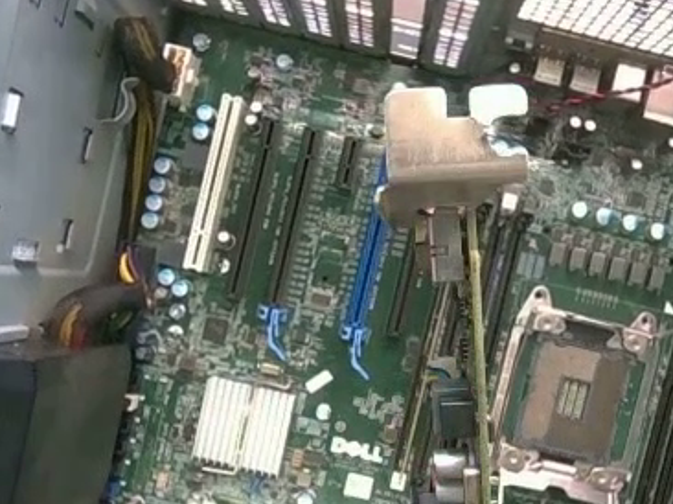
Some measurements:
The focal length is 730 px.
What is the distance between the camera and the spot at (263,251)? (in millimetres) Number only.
364
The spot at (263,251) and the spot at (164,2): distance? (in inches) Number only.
4.9
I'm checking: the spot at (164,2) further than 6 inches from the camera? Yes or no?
Yes.
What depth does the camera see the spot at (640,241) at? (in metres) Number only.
0.352
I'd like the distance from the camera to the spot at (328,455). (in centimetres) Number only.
35.6
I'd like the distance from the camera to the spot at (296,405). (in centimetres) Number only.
35.8
